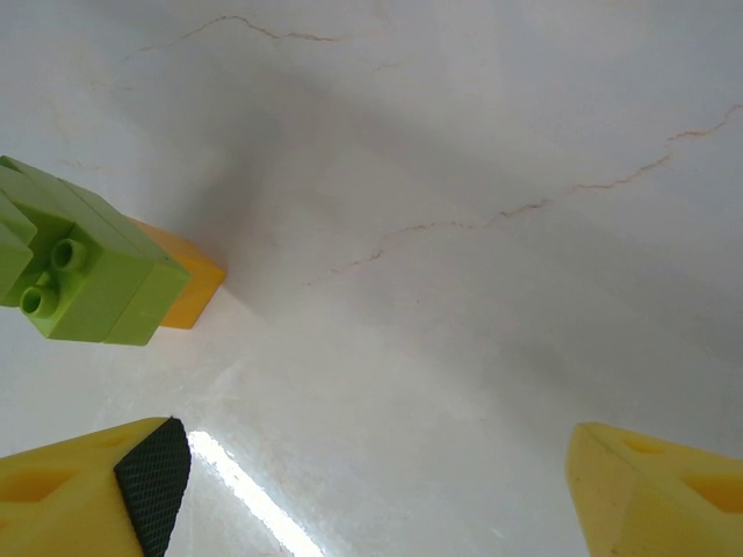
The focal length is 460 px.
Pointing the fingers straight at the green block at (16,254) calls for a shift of 9.3cm to the left and 2.5cm up.
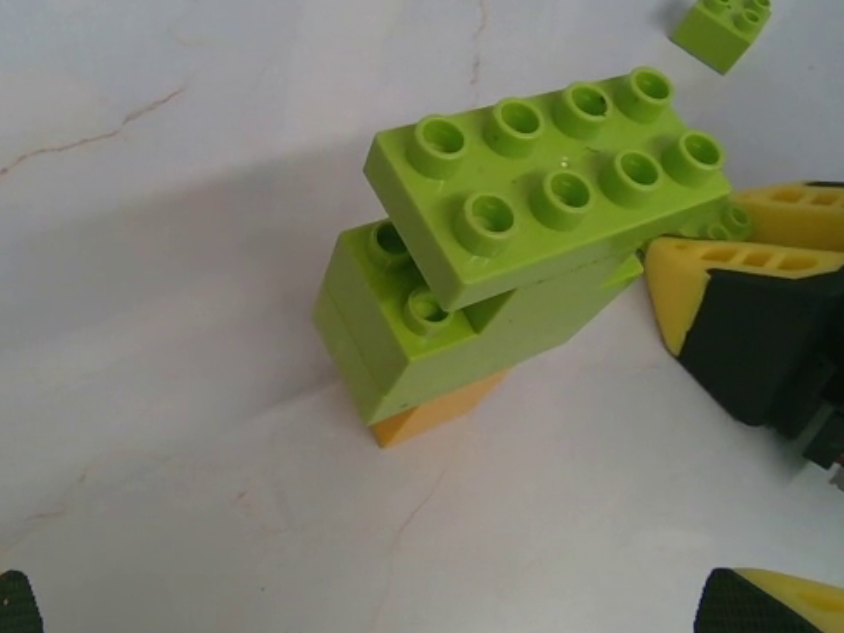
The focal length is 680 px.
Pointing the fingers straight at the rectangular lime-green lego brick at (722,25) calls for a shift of 16.1cm to the right and 7.3cm up.
